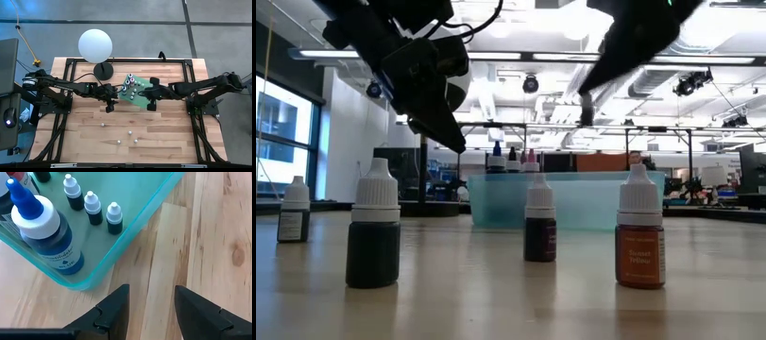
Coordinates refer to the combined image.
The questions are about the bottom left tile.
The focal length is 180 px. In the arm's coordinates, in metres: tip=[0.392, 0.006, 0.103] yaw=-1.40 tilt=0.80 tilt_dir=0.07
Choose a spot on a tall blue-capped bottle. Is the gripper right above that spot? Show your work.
Tall blue-capped bottle: pixel (44, 230)
Where the gripper would land: (140, 318)
Error right in the image ≈ -0.077 m
Error up in the image ≈ 0.046 m
Image right, in the arm's axes = (cos(yaw), sin(yaw)) = (cos(-1.40), sin(-1.40)) = (0.170, -0.985)
Image up, in the arm's axes = (-sin(yaw), cos(yaw)) = (0.985, 0.170)
Move = error right * image right + error up * image up = -0.077 * (0.170, -0.985) + 0.046 * (0.985, 0.170) = (0.032, 0.084) m
New position = tip + move = (0.392, 0.006) + (0.032, 0.084) = (0.424, 0.090) m
Length of the move = sqrt(0.032^2 + 0.084^2) = 0.090 m
Lined up (within 0.02 m)? 0.090 >= 0.02, so no
